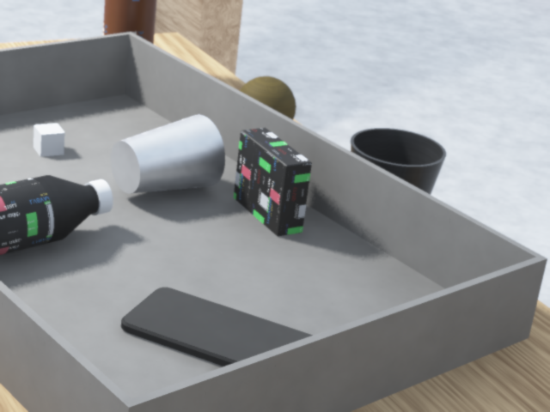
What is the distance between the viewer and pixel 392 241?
110.4 centimetres

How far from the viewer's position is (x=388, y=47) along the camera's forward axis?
3.71 m

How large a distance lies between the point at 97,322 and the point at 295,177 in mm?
244

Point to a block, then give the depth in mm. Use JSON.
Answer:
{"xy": [49, 140], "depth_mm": 1214}

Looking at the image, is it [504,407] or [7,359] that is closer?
[7,359]

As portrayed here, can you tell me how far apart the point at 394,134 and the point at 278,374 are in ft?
1.42

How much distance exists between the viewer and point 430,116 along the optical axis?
3.22 meters

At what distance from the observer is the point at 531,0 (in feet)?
14.48

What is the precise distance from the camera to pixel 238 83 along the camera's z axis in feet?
4.86

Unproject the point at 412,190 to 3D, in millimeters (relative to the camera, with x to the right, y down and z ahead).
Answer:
(120, -13, 1072)

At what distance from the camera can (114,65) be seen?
1.37m

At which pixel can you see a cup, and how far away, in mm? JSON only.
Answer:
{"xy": [170, 157], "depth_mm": 1129}

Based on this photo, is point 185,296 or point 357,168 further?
point 357,168

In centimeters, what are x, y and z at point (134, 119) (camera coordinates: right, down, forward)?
(-15.3, -9.4, 133.2)

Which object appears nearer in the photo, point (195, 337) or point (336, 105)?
point (195, 337)

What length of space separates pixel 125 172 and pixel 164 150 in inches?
1.65

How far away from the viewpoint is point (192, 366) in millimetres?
909

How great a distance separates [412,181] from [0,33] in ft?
8.24

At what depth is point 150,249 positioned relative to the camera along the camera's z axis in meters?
1.07
